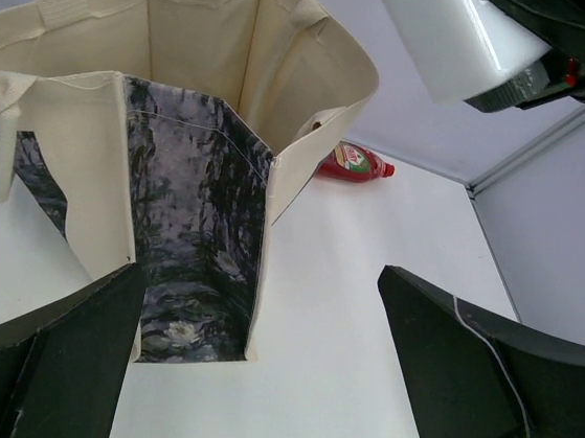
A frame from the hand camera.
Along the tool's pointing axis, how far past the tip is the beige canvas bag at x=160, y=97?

17.5cm along the approach axis.

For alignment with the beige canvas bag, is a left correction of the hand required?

Yes

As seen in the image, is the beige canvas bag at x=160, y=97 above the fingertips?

Yes.

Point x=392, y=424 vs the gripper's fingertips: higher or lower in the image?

In the image, point x=392, y=424 appears lower than the gripper's fingertips.

